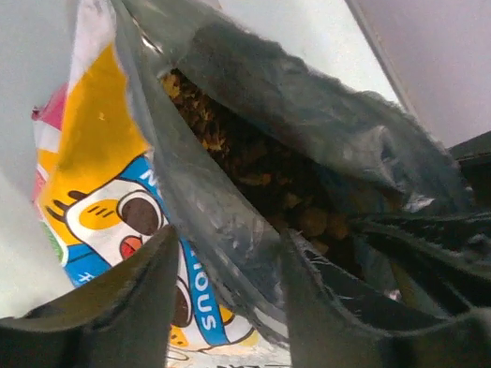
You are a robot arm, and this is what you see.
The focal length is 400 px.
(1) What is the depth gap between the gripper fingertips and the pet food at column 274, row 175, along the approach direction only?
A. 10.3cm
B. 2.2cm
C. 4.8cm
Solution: A
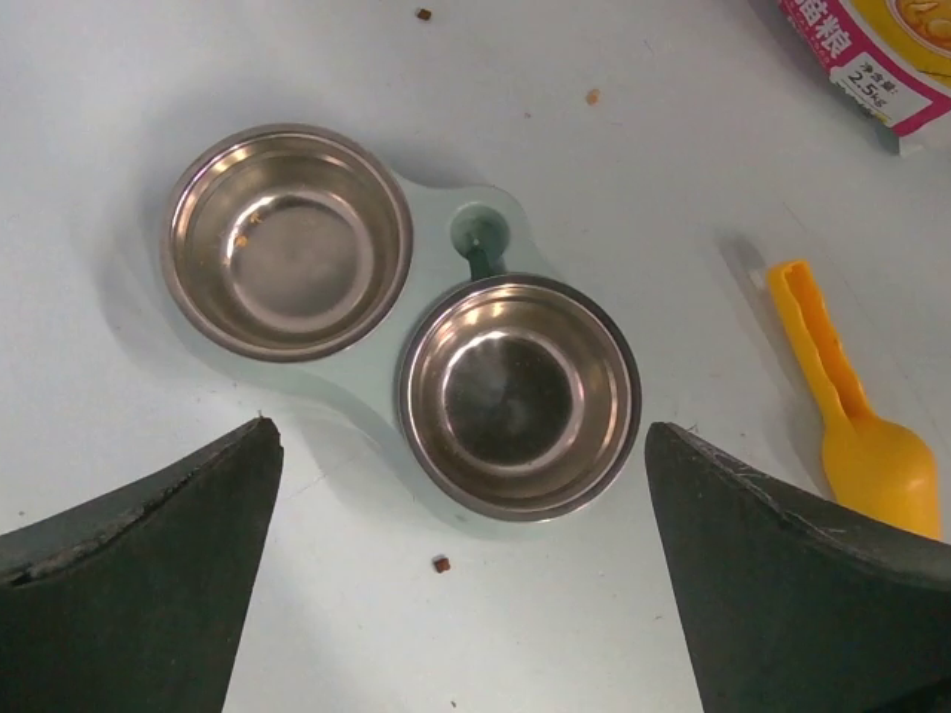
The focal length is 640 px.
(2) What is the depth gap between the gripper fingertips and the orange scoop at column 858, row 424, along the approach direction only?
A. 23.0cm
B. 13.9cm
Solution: B
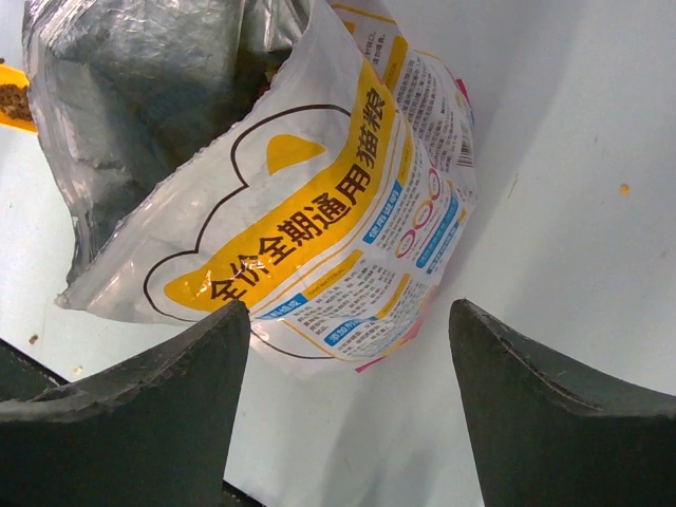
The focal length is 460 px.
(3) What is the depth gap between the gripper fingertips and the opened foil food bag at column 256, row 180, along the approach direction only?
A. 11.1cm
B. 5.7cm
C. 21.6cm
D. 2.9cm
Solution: B
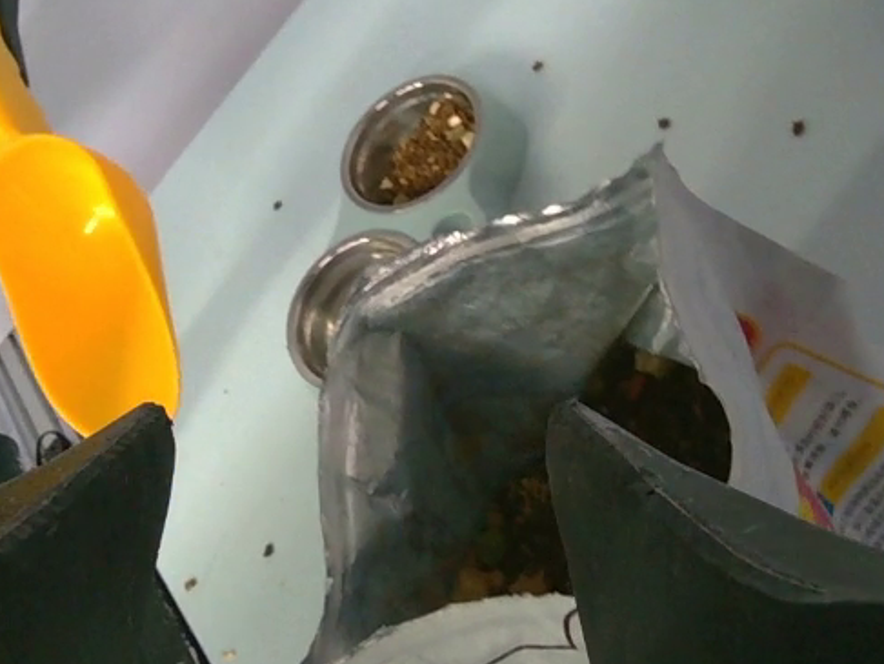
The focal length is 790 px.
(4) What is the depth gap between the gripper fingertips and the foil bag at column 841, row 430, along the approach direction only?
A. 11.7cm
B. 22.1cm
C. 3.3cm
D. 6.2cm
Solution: D
